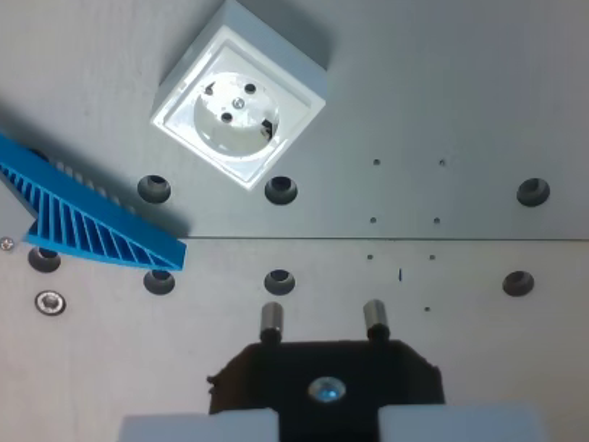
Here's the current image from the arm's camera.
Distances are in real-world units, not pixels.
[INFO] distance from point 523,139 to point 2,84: 27.0cm
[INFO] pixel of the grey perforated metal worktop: 536,26
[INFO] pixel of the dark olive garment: not in the image
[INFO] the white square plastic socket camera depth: 42.8cm
